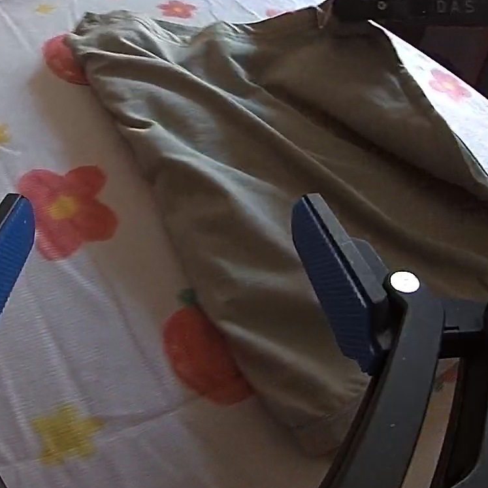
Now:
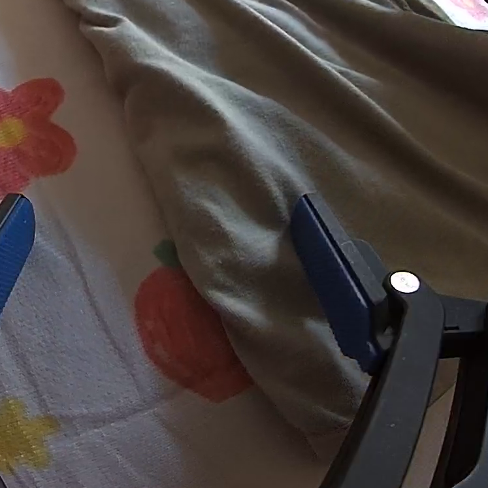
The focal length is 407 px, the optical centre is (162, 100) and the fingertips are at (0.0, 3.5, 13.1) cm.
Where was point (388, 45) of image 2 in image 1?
[368, 140]
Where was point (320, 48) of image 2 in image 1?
[312, 142]
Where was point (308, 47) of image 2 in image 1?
[301, 144]
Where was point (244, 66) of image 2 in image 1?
[249, 159]
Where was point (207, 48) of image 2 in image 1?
[219, 145]
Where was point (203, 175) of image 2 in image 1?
[215, 237]
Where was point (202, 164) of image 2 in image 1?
[215, 229]
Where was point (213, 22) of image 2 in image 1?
[224, 124]
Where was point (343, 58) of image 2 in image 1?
[331, 151]
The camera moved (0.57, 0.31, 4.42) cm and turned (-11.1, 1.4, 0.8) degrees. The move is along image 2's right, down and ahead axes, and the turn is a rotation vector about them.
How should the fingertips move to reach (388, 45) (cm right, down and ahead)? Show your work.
In image 1: (368, 140)
Lens distortion: too large to triangulate
Depth ≈ 15.4 cm
Right of the camera ≈ 9.7 cm
Down from the camera ≈ -2.4 cm
Offset = (right, down, depth) - fingertips = (9.7, -2.4, 15.4) - (0.0, 3.5, 13.1) = (9.7, -5.9, 2.3) cm
Between the fingers? no
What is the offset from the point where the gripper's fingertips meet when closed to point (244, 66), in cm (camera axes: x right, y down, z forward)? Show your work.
In image 1: (249, 159)
Lens distortion: too large to triangulate
Depth ≈ 14.0 cm
Right of the camera = (x - centre x) * depth / focal length = (244 - 162) * 14.0 / 407 = 2.8 cm
Down from the camera = (y - centre y) * depth / focal length = (66 - 100) * 14.0 / 407 = -1.2 cm
Offset = (right, down, depth) - fingertips = (2.8, -1.2, 14.0) - (0.0, 3.5, 13.1) = (2.8, -4.7, 0.9) cm
Between the fingers? no
